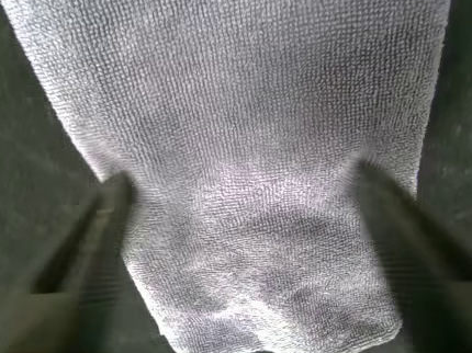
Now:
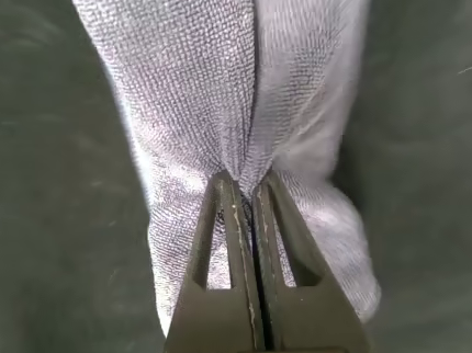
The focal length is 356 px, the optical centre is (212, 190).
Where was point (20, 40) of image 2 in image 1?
out of view
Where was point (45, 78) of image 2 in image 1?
out of view
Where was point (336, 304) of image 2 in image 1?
on the gripper
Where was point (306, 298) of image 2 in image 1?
on the gripper
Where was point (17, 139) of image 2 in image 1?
out of view
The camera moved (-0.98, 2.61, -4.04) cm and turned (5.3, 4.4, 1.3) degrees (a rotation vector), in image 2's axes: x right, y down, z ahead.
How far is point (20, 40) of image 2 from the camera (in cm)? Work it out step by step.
In image 1: out of view, so can't triangulate
Depth by eye ≈ 14.2 cm
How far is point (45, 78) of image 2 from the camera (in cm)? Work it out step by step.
In image 1: out of view, so can't triangulate
Depth by eye ≈ 15.0 cm
